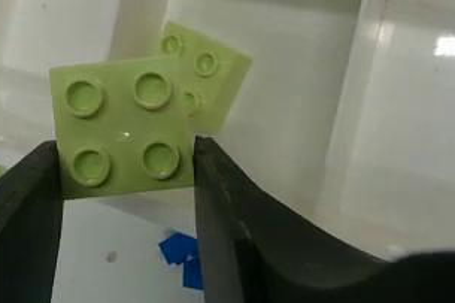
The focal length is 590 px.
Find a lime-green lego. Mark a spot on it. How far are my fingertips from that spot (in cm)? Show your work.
Where the fingertips would meet: at (128, 152), depth ~ 14.9 cm
Lime-green lego: at (124, 138), depth ~ 13.6 cm
Forward = object depth - fingertip depth = 13.6 - 14.9 = -1.3 cm
Right of the fingertips ~ 0.0 cm
Down from the fingertips ~ -0.5 cm
Straight-line distance = sqrt(forward**2 + right**2 + down**2) = sqrt((-1.3)**2 + 0.0**2 + (-0.5)**2) = 1.4 cm
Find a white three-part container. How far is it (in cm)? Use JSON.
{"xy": [430, 102], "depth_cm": 20.1}
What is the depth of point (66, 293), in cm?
26.8
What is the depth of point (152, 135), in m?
0.136
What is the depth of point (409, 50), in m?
0.206
